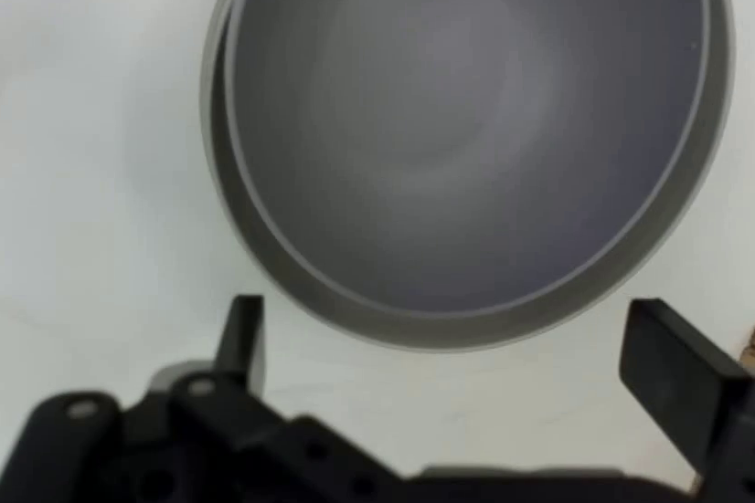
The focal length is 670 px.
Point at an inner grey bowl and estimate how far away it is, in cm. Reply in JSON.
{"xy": [462, 160], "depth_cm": 33.0}
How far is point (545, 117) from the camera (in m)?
0.326
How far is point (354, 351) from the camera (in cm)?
38.1
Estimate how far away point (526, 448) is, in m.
0.430
